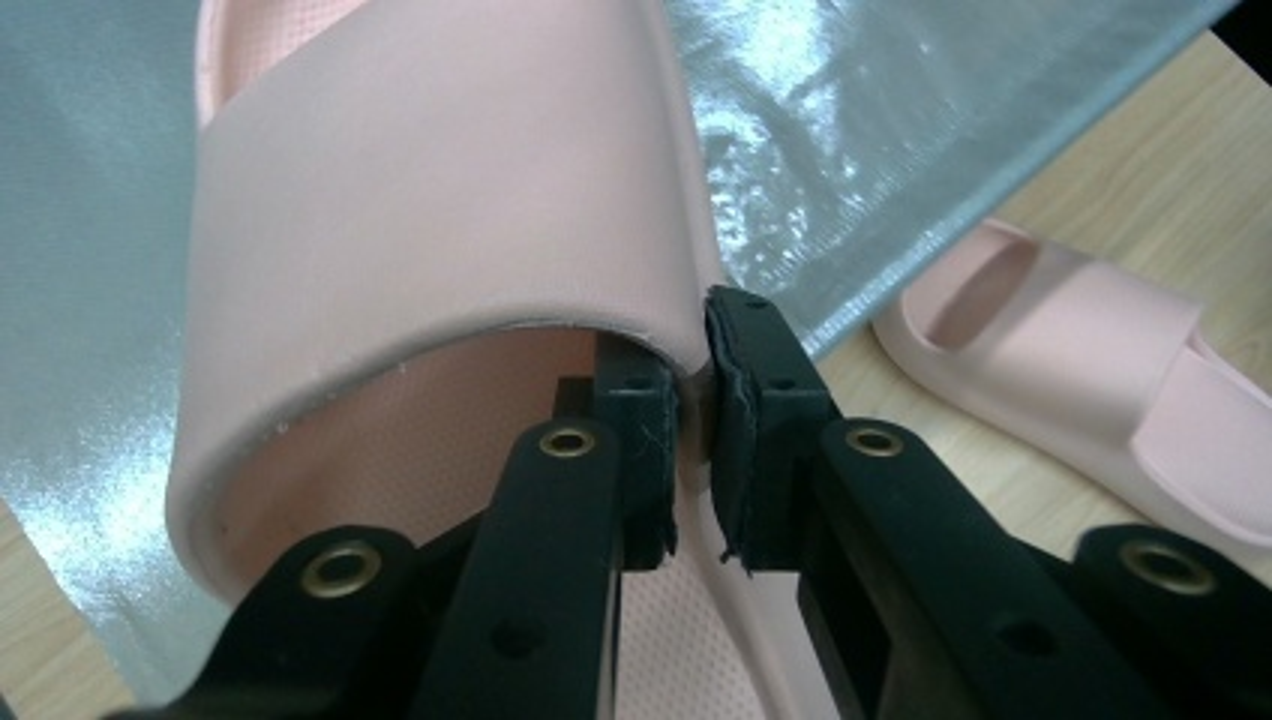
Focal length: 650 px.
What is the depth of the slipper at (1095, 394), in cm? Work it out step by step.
Actual span ≈ 9.7 cm
Opposite edges: (1059, 458), (1156, 289)
Span in pixels = √((1156 − 1059)² + (458 − 289)²) = 195 px
Depth = focal length × actual span / span in pixels = 650 × 9.7 / 195 = 32.3 cm
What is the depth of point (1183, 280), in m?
0.385
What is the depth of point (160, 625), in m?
0.314
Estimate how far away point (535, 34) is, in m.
0.152
